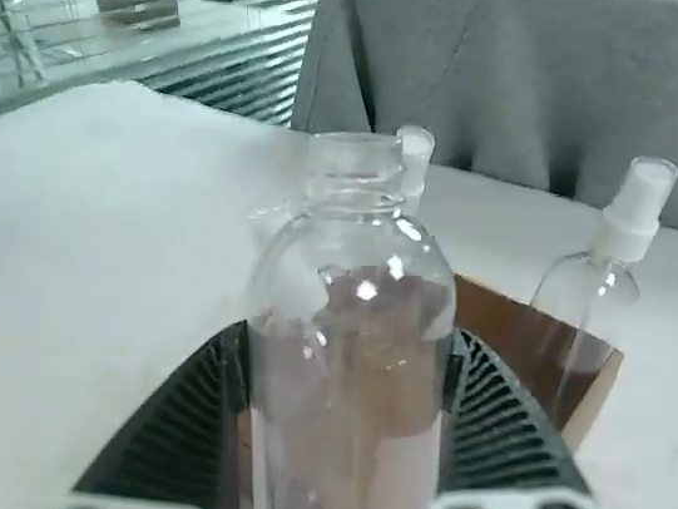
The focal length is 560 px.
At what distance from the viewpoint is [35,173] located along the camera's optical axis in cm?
55.9

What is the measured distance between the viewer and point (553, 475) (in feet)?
0.272

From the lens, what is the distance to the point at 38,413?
0.320m

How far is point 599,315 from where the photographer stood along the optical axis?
0.832ft

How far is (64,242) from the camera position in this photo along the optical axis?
463mm

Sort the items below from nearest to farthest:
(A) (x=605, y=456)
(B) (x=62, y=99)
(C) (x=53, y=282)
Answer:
(A) (x=605, y=456), (C) (x=53, y=282), (B) (x=62, y=99)

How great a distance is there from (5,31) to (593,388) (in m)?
0.754

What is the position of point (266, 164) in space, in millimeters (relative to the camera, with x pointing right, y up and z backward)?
(-76, 94, -595)

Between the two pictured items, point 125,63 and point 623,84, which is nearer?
point 623,84

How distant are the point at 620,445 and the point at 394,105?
0.362 metres

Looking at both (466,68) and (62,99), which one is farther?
(62,99)

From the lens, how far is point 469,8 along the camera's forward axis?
1.549 ft

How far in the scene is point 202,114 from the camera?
0.700 metres

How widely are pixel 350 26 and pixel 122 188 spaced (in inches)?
10.31

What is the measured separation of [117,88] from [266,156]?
0.957 feet

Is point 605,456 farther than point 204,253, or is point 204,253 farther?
point 204,253

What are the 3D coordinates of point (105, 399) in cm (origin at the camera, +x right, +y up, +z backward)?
(-13.4, -8.3, -32.9)

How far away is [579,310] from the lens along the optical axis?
0.258m

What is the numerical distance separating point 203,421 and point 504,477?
0.051 meters

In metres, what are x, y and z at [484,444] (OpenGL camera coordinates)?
(0.024, -0.032, -0.094)

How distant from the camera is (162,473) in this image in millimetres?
85

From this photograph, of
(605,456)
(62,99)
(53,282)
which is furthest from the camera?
(62,99)

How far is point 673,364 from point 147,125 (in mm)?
578
